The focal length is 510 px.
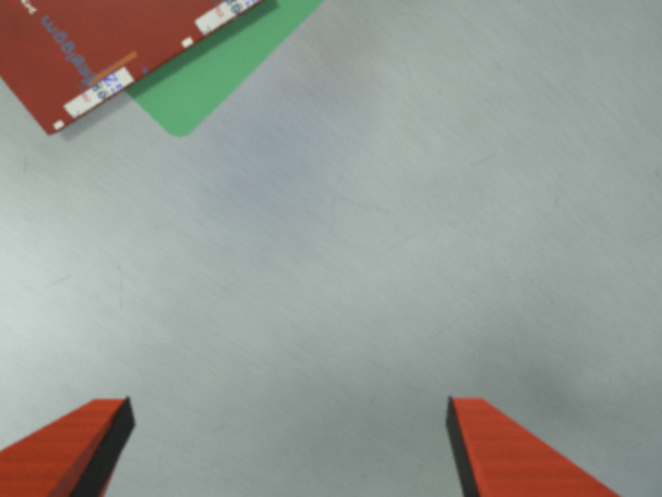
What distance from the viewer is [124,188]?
1.475 feet

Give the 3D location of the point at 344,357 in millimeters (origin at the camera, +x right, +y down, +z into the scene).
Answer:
(16, 113, 523)

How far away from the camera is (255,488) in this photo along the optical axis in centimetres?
59.8

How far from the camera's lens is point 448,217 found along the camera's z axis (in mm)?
460

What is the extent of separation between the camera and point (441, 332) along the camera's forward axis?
1.675ft

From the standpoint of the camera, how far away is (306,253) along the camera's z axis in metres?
0.475

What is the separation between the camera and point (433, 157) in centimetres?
43.8

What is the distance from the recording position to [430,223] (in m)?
0.462

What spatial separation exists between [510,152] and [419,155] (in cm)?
8.0

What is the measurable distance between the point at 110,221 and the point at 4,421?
0.896 ft

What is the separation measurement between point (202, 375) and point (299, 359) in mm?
102

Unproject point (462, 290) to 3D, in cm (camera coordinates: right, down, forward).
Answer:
(13.1, 4.1, 49.1)

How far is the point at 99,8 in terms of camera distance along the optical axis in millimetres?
379

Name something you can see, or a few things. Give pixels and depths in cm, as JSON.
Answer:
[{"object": "book", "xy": [84, 6], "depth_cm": 37.8}]
